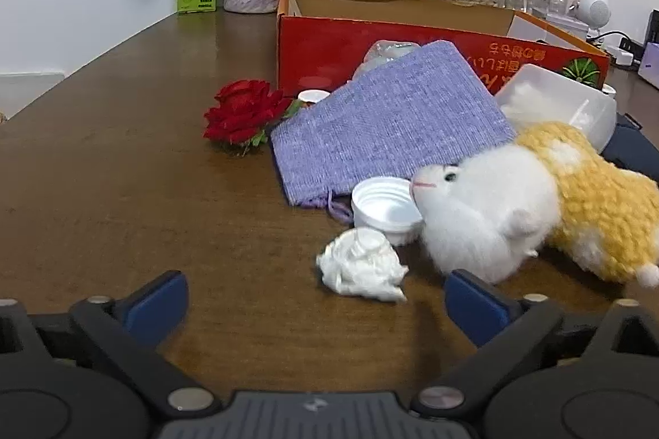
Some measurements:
The tissue is roughly four centimetres across.
From where the picture was taken, the tissue is about eighteen centimetres away.
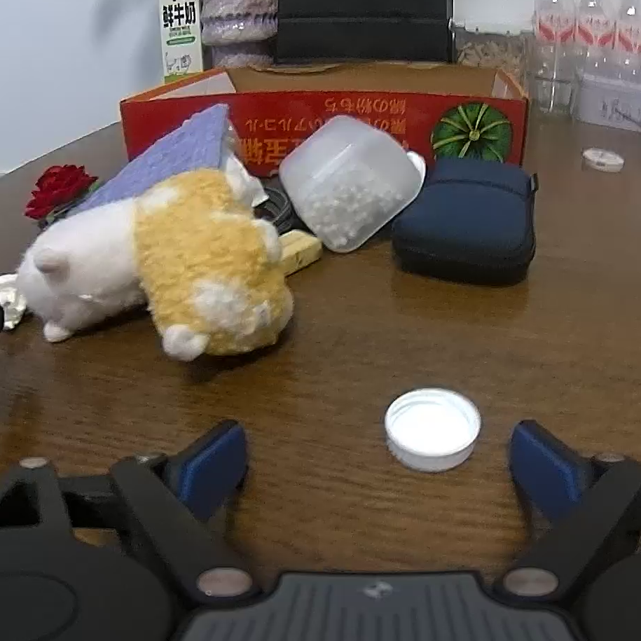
The small white bottle cap at x=431, y=424 is roughly three centimetres across.
From where the picture was taken, the red cardboard box is about thirty-five centimetres away.
